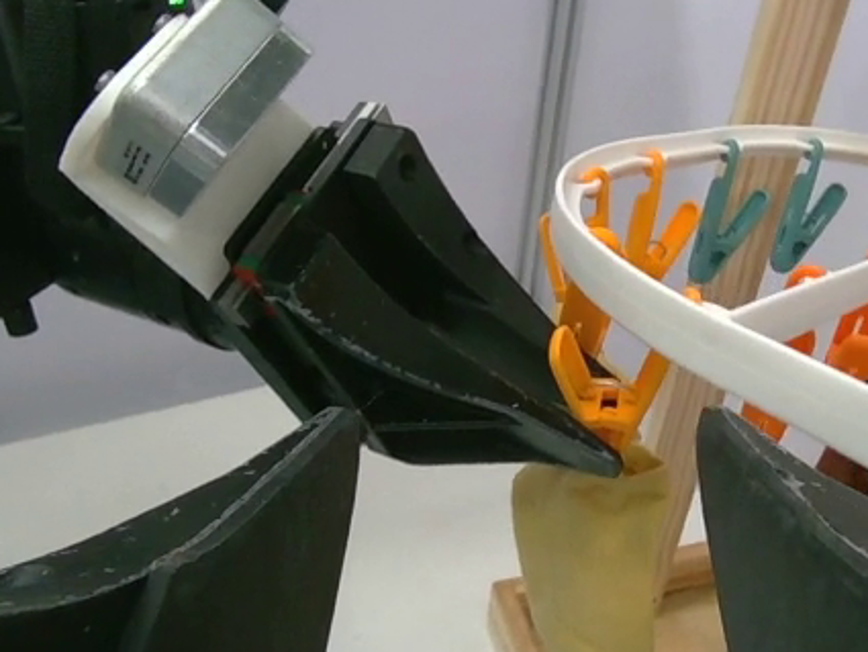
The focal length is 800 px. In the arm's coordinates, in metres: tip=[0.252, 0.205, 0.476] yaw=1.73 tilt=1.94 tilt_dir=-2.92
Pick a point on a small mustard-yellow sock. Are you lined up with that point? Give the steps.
Small mustard-yellow sock: at (593, 571)
Going straight down, the gripper lands: below the image
Error right in the image ≈ 0.044 m
Error up in the image ≈ 0.089 m
Image right, in the arm's axes = (cos(yaw), sin(yaw)) = (cos(1.73), sin(1.73)) = (-0.159, 0.987)
Image up, in the arm's axes = (-sin(yaw), cos(yaw)) = (-0.987, -0.159)
Move = error right × image right + error up × image up = 0.044 × (-0.159, 0.987) + 0.089 × (-0.987, -0.159) = (-0.095, 0.029) m
Target = tip + move = (0.252, 0.205) + (-0.095, 0.029) = (0.157, 0.234) m
Distance to move = √((-0.095)² + 0.029²) = 0.099 m
Lined up (within 0.02 m)? 0.099 ≥ 0.02, so no
